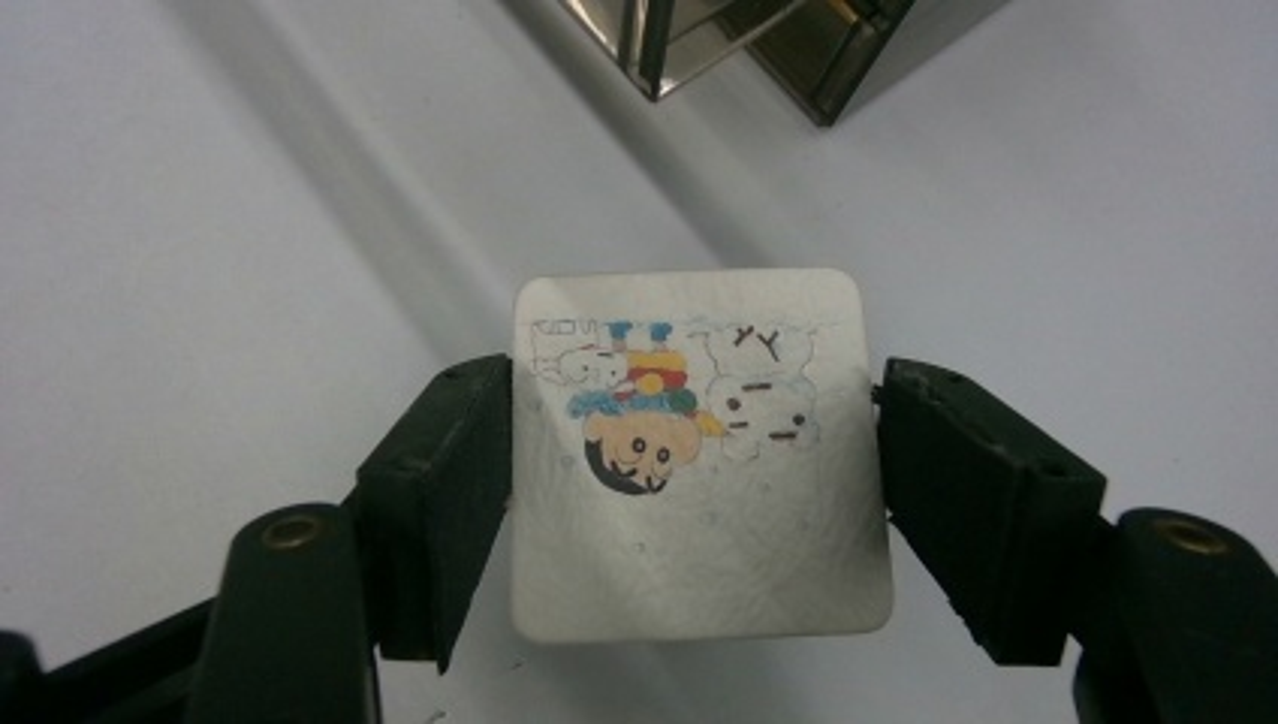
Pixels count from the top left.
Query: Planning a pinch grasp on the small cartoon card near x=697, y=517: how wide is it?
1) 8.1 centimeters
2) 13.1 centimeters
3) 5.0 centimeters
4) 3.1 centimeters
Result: 3) 5.0 centimeters
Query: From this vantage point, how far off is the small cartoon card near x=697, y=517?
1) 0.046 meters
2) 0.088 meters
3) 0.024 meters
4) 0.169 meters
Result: 2) 0.088 meters
